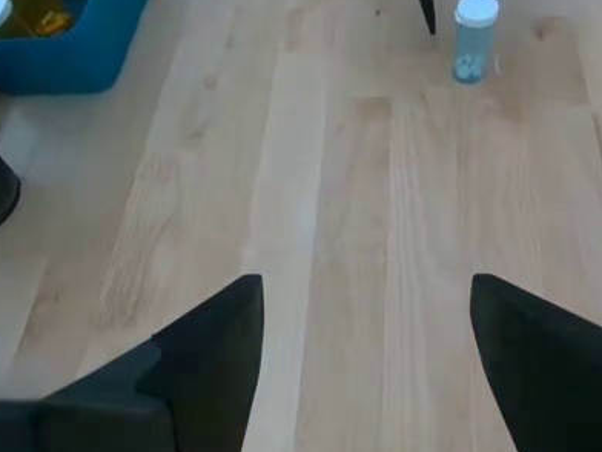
Along its own axes, the gripper should go toward the teal bin near (66, 63) by 21.3 cm to the left and 3.3 cm up.
Looking through the camera, the teal bin near (66, 63) is about 38.6 cm away.
